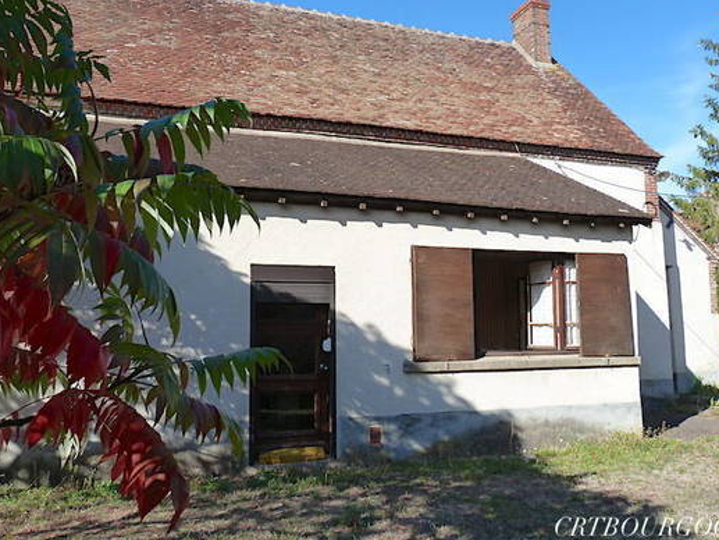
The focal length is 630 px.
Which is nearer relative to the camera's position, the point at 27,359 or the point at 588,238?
the point at 27,359

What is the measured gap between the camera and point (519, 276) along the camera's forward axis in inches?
497

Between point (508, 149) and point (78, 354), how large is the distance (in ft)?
37.6

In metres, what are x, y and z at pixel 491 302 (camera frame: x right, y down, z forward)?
(2.89, 0.71, 13.79)

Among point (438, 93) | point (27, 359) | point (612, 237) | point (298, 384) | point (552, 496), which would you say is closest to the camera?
point (27, 359)

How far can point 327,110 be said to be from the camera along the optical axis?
1131 cm

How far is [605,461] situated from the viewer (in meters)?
8.18

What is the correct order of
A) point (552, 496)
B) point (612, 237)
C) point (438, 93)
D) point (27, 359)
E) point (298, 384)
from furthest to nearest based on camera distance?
point (438, 93) → point (612, 237) → point (298, 384) → point (552, 496) → point (27, 359)

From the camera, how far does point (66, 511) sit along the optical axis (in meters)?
6.09

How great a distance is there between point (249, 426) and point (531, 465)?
361 cm

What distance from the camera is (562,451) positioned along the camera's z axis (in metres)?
8.75

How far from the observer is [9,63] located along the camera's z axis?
2.52 meters

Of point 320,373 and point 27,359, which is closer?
point 27,359

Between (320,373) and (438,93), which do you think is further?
(438,93)

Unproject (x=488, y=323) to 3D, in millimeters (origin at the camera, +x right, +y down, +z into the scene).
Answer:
(2864, 1183, 13970)

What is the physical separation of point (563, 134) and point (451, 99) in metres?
2.46

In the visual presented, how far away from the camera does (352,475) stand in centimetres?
752

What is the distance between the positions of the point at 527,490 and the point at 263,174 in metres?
5.01

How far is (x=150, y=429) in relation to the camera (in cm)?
199

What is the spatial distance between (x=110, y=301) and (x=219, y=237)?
5079mm

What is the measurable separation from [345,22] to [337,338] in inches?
381

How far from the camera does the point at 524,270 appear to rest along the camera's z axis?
1208 cm

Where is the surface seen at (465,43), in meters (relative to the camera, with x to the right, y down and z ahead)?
(2.67, -5.71, 15.82)
